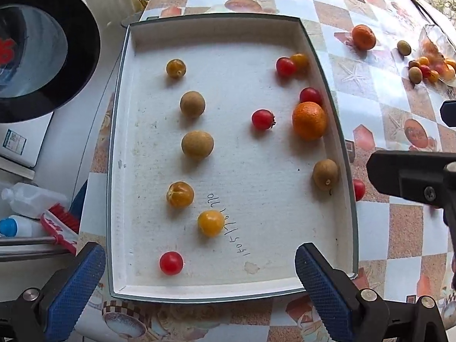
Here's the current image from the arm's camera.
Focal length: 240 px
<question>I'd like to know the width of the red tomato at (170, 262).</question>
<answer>0.020 meters</answer>
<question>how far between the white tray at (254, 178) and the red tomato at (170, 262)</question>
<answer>0.104 meters</answer>
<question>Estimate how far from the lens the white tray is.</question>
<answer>0.212 meters</answer>
